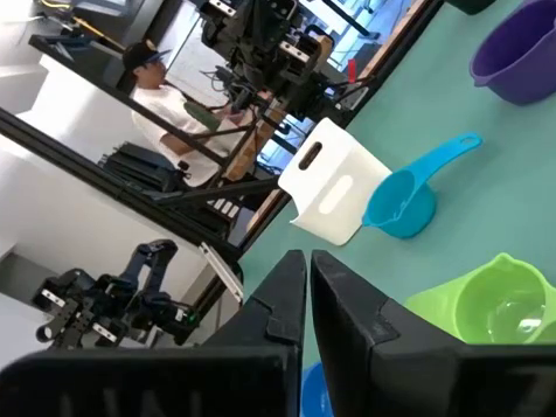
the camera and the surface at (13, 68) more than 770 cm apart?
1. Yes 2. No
2
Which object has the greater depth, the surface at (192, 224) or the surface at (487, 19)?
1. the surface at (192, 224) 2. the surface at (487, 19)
1
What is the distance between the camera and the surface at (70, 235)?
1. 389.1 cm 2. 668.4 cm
1
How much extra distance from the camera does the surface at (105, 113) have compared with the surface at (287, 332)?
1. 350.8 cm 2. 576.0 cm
1
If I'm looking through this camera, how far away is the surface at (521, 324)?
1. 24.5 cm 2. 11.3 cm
1
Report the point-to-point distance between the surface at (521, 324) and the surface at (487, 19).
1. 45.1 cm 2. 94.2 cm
1
